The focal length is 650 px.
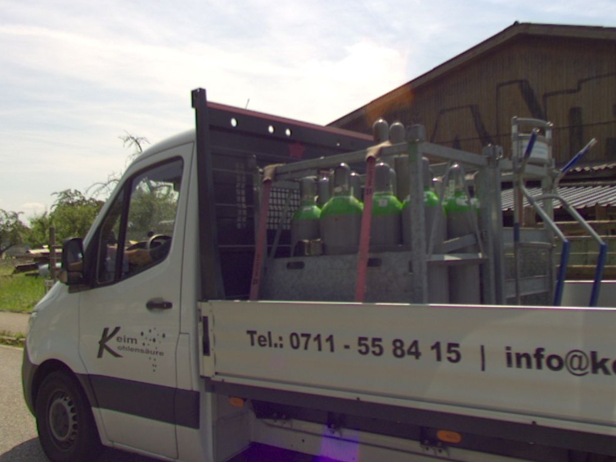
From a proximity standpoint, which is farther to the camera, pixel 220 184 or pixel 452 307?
pixel 220 184

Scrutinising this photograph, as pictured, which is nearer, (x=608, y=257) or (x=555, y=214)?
(x=608, y=257)

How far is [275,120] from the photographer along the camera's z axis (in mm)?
3388

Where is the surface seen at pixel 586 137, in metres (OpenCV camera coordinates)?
(1.09, -0.36, 2.62)

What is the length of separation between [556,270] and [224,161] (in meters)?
1.78

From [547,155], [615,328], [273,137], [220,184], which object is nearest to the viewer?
[615,328]

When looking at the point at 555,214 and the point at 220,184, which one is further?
the point at 220,184

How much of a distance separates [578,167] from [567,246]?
0.31 metres

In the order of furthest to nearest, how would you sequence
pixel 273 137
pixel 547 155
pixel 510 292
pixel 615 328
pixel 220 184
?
pixel 220 184 → pixel 273 137 → pixel 547 155 → pixel 510 292 → pixel 615 328

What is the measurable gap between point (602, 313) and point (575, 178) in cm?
58

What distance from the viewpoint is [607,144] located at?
8.65 ft

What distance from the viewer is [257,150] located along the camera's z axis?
339 centimetres

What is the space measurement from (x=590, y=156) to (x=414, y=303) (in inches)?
37.4

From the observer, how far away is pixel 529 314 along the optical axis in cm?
237

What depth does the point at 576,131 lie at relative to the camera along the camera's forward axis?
8.44ft

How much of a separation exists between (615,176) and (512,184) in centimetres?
47

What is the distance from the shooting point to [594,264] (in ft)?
8.17

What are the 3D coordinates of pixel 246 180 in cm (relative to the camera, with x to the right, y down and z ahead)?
(-33, -26, 346)

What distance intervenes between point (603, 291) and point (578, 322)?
321 mm

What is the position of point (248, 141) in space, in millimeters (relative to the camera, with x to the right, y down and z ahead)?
(-316, -460, 3457)

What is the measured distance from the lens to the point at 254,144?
3428mm

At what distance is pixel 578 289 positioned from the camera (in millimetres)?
2528

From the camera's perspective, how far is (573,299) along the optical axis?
2440 millimetres
